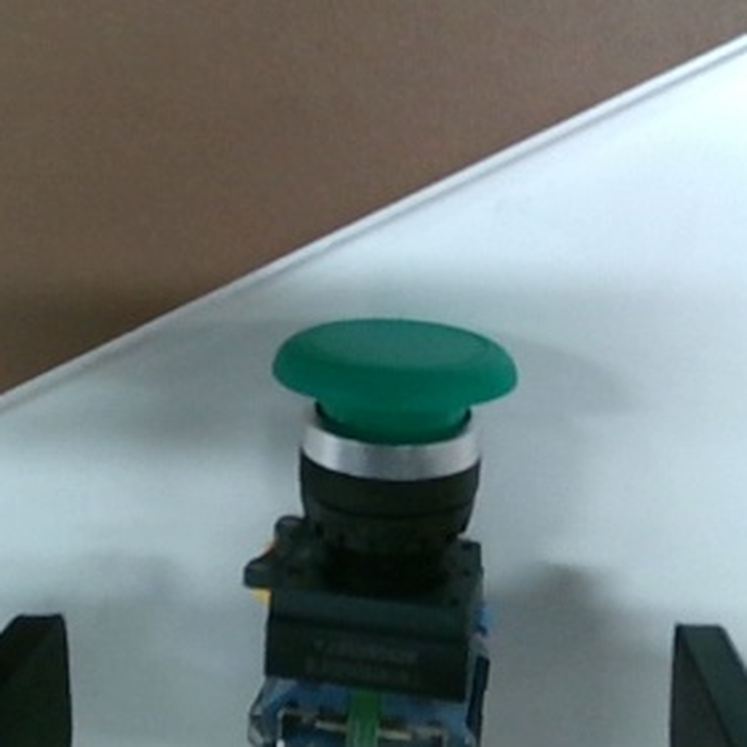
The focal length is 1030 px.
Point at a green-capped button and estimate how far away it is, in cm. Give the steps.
Location: (384, 376)
Opposite edges: (280, 381), (514, 381)
Size in the image = 514 − 280 = 234 px
Real size ≈ 4.6 cm
Distance from the camera = focal length × real size / size in the image = 1030 × 4.6 / 234 = 20.2 cm
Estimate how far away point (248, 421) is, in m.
0.268
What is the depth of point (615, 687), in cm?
26.7
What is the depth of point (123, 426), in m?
0.271
